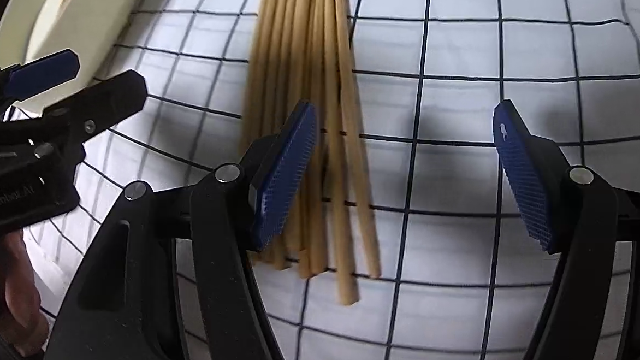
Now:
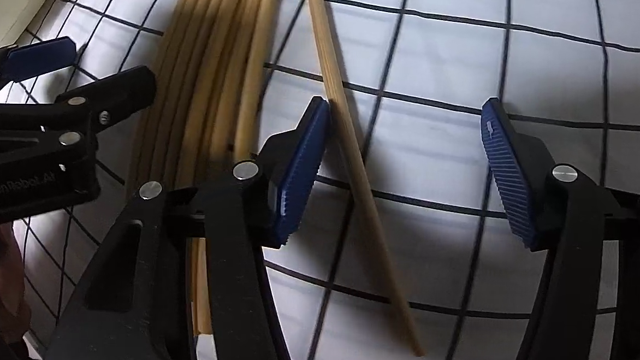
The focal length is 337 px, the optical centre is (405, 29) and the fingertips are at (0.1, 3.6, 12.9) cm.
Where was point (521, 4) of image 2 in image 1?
[508, 3]
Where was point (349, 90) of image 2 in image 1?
[399, 78]
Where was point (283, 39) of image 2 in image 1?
[346, 51]
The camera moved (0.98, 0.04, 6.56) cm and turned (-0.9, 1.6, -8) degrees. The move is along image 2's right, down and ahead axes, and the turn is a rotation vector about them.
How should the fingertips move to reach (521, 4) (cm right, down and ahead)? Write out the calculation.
In image 1: (508, 3)
Lens distortion: small
Without the rotation = (508, 3) rotated by (0.9, -1.6, 8) degrees = (501, 12)
Parallax in x = 501 - 521 = -20 px
Pixels from centre = 501 - 405 = 96 px
Depth = (focal length * move right - pixels from centre * move ahead) / parallax = (337 * 0.98 - 96 * 6.56) / (-20) = (330.26 - 629.76) / (-20) = -299.5 / (-20) = 15.0 cm
Right of the camera ≈ 5.4 cm
Down from the camera ≈ -1.1 cm
Offset = (right, down, depth) - fingertips = (5.4, -1.1, 15.0) - (0.1, 3.6, 12.9) = (5.3, -4.7, 2.1) cm
If I closed now, would that point be between the fingertips? no
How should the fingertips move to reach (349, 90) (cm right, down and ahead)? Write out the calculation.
In image 1: (399, 78)
Lens distortion: small
Without the rotation = (399, 78) rotated by (0.9, -1.6, 8) degrees = (383, 71)
Parallax in x = 383 - 349 = 34 px
Pixels from centre = 383 - 405 = -22 px
Depth = (focal length * move right - pixels from centre * move ahead) / parallax = (337 * 0.98 - (-22) * 6.56) / 34 = (330.26 - (-144.32)) / 34 = 474.58 / 34 = 14.0 cm
Right of the camera = (x - centre x) * depth / focal length = (349 - 405) * 14.0 / 337 = -2.3 cm
Down from the camera = (y - centre y) * depth / focal length = (90 - 29) * 14.0 / 337 = 2.5 cm
Offset = (right, down, depth) - fingertips = (-2.3, 2.5, 14.0) - (0.1, 3.6, 12.9) = (-2.4, -1.1, 1.1) cm
If I closed now, would that point be between the fingertips? maybe
